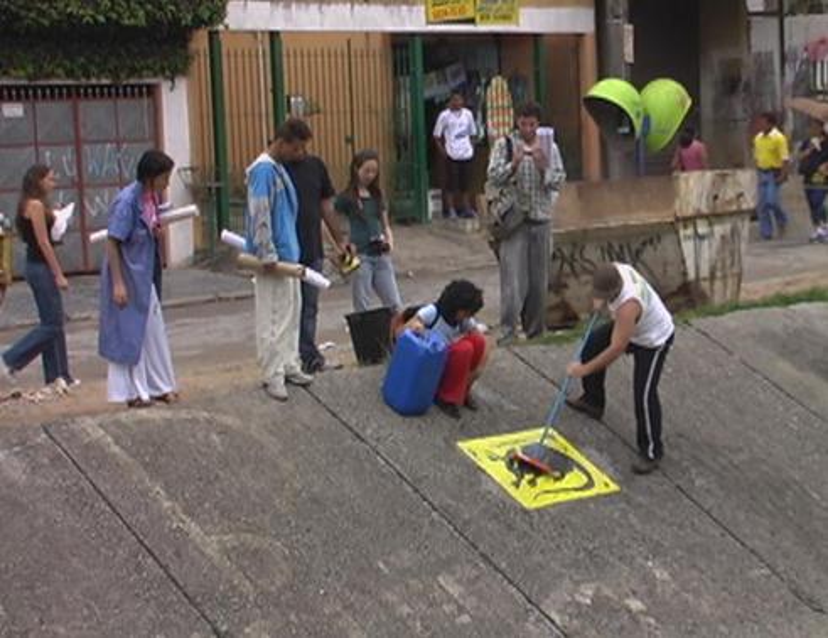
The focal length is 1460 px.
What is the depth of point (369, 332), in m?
8.828
